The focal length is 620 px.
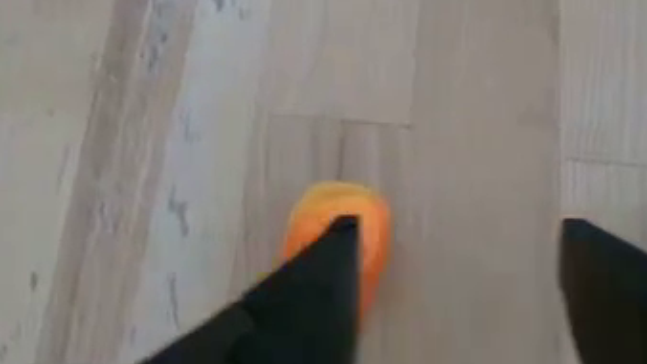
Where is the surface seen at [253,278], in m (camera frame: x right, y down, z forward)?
(-0.018, 0.026, 0.175)

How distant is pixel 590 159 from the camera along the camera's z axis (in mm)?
181

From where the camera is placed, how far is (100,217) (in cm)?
17.8

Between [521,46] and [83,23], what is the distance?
0.134 metres

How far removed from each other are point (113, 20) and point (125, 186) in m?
0.051

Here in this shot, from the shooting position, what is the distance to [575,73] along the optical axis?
187mm

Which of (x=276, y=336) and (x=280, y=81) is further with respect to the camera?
(x=280, y=81)

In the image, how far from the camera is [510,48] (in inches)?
7.43

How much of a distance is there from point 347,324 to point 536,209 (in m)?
0.104

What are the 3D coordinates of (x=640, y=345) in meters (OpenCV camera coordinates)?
(0.039, 0.020, 0.074)

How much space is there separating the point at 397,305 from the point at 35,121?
4.48 inches

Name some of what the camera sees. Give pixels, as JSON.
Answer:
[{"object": "fruit", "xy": [337, 202]}]

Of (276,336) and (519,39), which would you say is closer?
(276,336)

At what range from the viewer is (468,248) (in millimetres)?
176

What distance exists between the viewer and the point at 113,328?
0.565ft

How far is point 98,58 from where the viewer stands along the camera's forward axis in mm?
188

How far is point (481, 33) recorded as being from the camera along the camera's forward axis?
7.48 inches
